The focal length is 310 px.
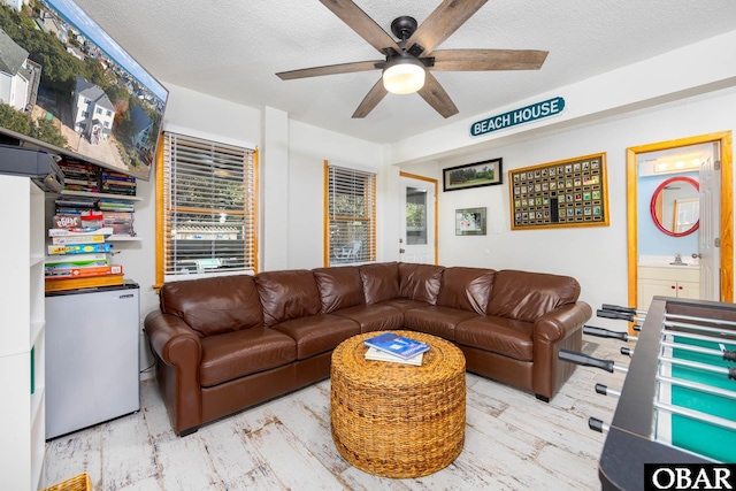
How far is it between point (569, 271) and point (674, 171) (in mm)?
1922

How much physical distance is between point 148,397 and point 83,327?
0.78 m

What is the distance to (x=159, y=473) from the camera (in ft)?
5.11

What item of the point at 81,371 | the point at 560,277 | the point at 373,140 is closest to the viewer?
the point at 81,371

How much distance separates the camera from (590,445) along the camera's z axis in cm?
172

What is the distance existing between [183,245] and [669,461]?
3.31 meters

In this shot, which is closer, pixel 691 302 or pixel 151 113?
pixel 691 302

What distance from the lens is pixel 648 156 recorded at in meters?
4.01

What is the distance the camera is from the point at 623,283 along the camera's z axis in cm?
345

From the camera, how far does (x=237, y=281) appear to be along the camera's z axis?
274 centimetres

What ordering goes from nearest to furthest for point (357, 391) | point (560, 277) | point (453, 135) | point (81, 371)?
point (357, 391), point (81, 371), point (560, 277), point (453, 135)

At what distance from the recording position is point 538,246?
409cm

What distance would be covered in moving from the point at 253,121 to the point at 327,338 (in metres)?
2.45

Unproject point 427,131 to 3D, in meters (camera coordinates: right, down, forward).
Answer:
(0.77, -1.48, 4.00)

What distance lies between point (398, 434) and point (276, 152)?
9.61 feet

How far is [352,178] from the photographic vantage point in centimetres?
430

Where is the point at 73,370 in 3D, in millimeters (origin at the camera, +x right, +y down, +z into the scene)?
(-1788, 760, 1868)

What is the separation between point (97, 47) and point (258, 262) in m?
2.15

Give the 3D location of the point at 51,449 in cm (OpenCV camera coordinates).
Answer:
(-178, 114, 173)

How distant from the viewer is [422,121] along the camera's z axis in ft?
12.0

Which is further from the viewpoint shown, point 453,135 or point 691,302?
point 453,135

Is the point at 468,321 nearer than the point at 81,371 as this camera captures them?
No

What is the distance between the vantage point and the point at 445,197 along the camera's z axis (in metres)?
5.25
